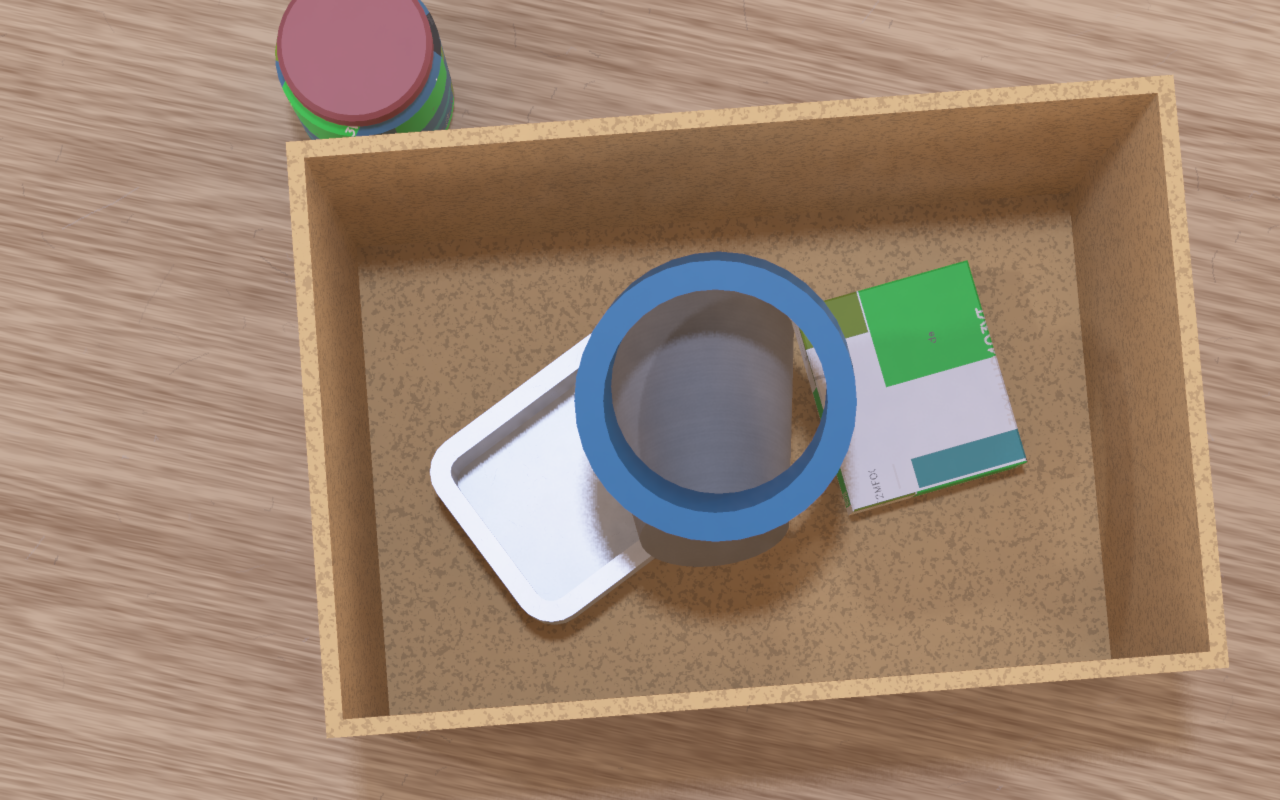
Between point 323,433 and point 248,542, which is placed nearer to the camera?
point 323,433

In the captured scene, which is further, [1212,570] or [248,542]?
[248,542]

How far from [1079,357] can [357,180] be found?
0.325 metres

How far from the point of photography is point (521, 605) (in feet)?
4.029

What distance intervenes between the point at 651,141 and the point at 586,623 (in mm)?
255

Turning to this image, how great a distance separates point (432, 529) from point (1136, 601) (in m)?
0.281

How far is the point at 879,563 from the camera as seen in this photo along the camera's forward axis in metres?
1.287

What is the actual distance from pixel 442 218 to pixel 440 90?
4.9 centimetres

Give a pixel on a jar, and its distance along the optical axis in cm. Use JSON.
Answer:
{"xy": [363, 68], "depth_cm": 118.7}

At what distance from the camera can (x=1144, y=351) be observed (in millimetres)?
1150

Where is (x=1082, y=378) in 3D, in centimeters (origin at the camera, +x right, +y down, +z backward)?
(17.8, -0.9, -129.4)

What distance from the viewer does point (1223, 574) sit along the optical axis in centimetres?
129.0

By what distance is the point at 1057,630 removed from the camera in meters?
1.285

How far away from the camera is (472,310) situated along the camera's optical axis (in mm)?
1295

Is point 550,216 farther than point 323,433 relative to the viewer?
Yes

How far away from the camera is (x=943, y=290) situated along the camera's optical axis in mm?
1268

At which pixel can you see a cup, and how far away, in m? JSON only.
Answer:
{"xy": [707, 407], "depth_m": 1.152}

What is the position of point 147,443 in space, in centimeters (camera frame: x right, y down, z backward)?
(-19.8, 1.7, -129.2)

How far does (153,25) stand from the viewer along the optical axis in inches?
51.49
